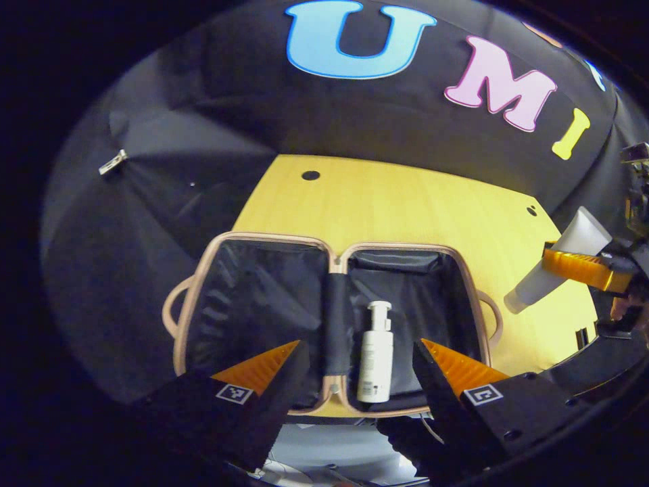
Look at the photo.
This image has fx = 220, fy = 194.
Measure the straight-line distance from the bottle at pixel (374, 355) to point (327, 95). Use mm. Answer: I'd say 614 mm.
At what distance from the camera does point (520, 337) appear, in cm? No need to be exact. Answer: I'd estimate 28 cm.
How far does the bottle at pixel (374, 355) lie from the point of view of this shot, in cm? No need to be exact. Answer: Roughly 26 cm.
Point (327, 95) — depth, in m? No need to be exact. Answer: About 0.42 m from the camera.
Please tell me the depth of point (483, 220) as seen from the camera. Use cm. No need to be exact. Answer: Estimated at 52 cm.
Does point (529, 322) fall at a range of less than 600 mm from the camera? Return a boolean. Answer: true
